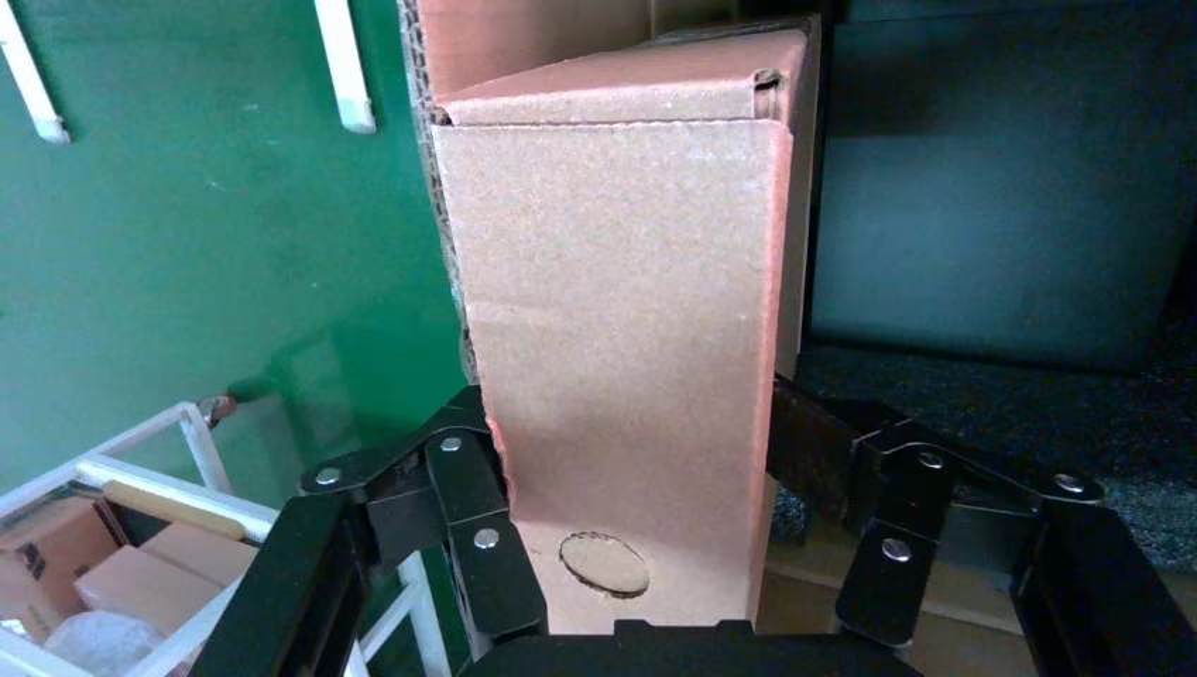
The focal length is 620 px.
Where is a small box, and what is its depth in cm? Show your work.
Pixel: (205, 553)
Endpoints: (188, 572), (207, 531)
Size in pixels = sqrt((207 - 188)^2 + (572 - 531)^2) = 45 px
Actual size ≈ 7.9 cm
Distance from the camera = focal length * actual size / size in pixels = 620 * 7.9 / 45 = 108.8 cm
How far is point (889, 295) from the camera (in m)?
0.364
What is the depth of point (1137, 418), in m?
0.297
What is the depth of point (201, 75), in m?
1.070
